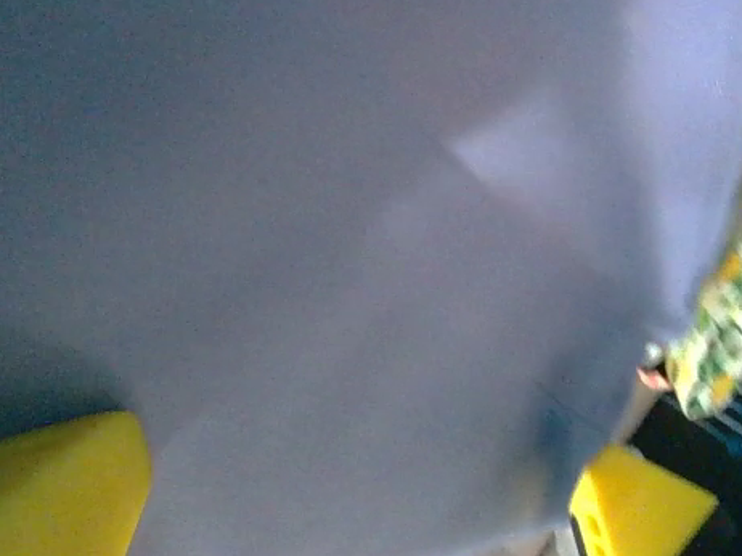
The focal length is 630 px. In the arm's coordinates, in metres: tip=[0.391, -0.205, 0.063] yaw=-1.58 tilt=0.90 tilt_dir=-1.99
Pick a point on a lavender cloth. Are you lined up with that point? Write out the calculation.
Lavender cloth: pixel (338, 148)
Spot straight below the gripper: (252, 281)
Error right in the picture ≈ 0.024 m
Error up in the picture ≈ 0.017 m
Picture right, in the arm's axes = (cos(yaw), sin(yaw)) = (cos(-1.58), sin(-1.58)) = (-0.009, -1.000)
Picture up, in the arm's axes = (-sin(yaw), cos(yaw)) = (1.000, -0.009)
Move = error right × picture right + error up × picture up = 0.024 × (-0.009, -1.000) + 0.017 × (1.000, -0.009) = (0.017, -0.024) m
Target = tip + move = (0.391, -0.205) + (0.017, -0.024) = (0.408, -0.229) m
Length of the move = √(0.017² + (-0.024)²) = 0.029 m
Lined up (within 0.02 m)? 0.029 ≥ 0.02, so no
